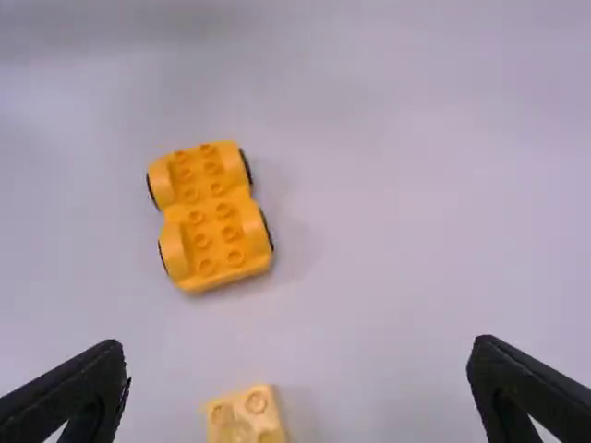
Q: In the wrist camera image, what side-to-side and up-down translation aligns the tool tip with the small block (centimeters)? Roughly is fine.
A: 2 left, then 7 down
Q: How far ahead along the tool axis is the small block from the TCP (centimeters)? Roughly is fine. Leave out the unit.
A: 4
